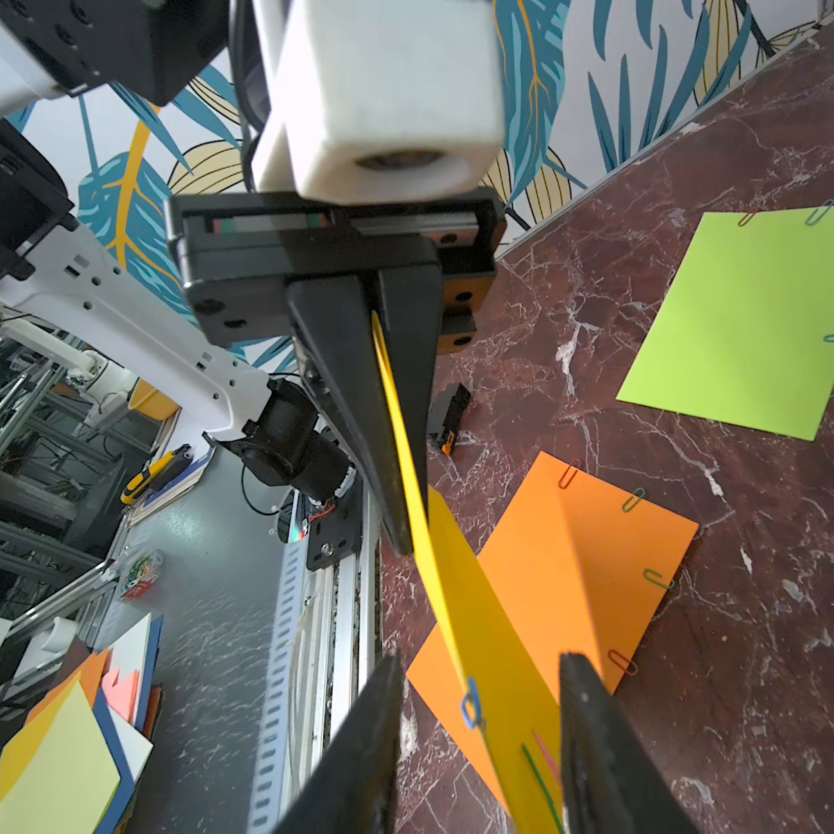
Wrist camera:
### To keep clear of the lime green document seen at x=737, y=360, which way should the gripper head, left or right, from the camera's view?
Options: left | right
left

### In a left-right mirrored copy of the photo, which side of the lime green document seen at x=737, y=360 is the blue paperclip seen at x=477, y=722 on, right or left?
Options: right | left
right

### Which of the blue paperclip seen at x=477, y=722 or the lime green document seen at x=737, y=360 sits with a smaller gap to the image's lower border?
Options: the blue paperclip | the lime green document
the blue paperclip

### With only the camera's flash lighting them and equally reflective surfaces, which should I tell someone will look dimmer, the lime green document seen at x=737, y=360 or the blue paperclip seen at x=477, y=722?
Options: the blue paperclip | the lime green document
the lime green document

### At a constant speed, which of the blue paperclip seen at x=477, y=722 or the lime green document seen at x=737, y=360 would the camera reach later if heading straight for it?
Options: the lime green document | the blue paperclip
the lime green document

